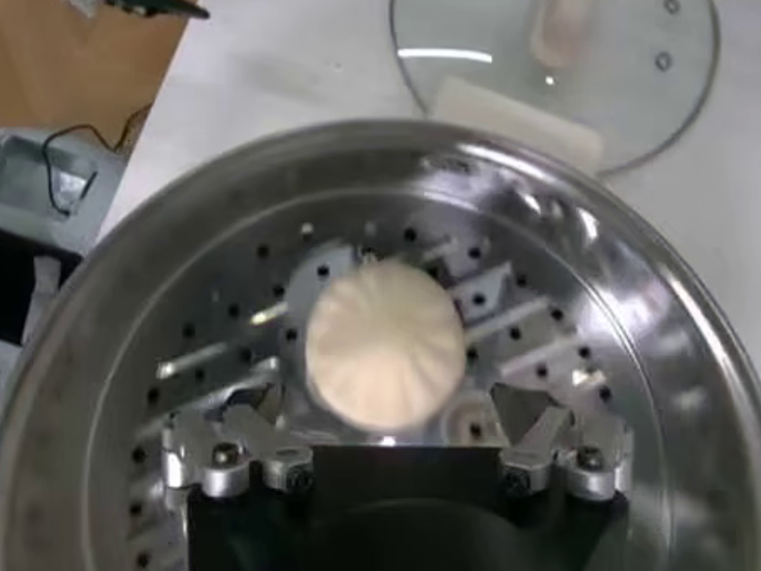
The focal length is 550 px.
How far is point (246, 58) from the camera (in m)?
0.471
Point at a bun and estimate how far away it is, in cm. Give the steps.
Position in the image: (383, 344)
Edges: (354, 424), (417, 268)
Size in pixels = sqrt((417 - 354)^2 + (424 - 268)^2) = 168 px
Real size ≈ 7.6 cm
Distance from the camera = focal length * real size / size in pixels = 550 * 7.6 / 168 = 24.9 cm
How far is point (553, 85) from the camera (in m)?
0.467
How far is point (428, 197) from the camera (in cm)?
28.7
